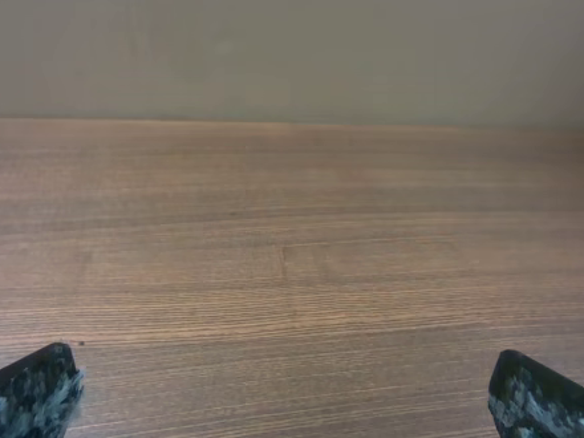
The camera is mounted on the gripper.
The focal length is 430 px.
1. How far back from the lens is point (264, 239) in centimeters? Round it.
40
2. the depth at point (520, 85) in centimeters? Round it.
67
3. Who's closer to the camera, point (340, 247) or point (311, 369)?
point (311, 369)
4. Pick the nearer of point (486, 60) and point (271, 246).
point (271, 246)
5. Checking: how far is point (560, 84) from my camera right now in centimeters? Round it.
68
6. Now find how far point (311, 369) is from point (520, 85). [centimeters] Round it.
60
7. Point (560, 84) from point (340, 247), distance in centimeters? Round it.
53
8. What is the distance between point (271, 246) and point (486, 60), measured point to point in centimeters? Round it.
47
